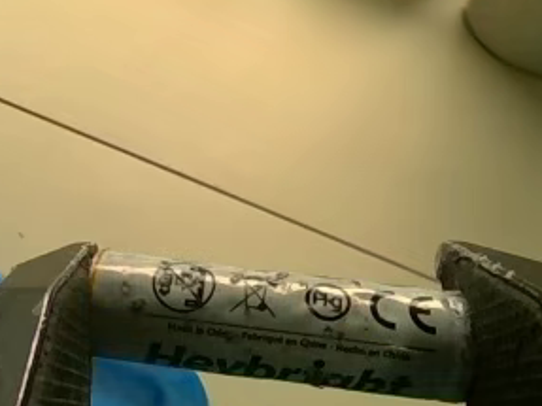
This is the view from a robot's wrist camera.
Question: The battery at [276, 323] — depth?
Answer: 9.1 cm

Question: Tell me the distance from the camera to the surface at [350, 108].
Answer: 35.8 cm

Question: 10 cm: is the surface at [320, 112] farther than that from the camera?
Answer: yes

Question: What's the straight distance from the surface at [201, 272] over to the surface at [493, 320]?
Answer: 3.4 cm

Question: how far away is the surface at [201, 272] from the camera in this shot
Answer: 9.3 cm

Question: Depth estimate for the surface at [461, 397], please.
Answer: 9.5 cm

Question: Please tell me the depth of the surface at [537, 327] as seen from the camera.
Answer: 7.8 cm

